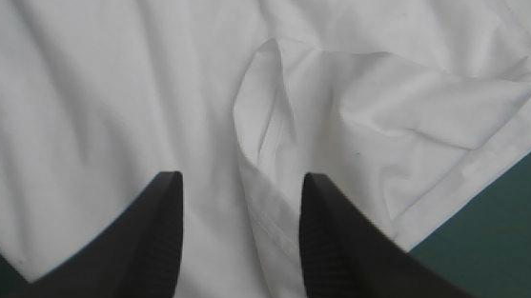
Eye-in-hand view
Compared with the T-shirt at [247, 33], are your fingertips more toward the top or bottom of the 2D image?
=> bottom
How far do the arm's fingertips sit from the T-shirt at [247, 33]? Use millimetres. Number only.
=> 182
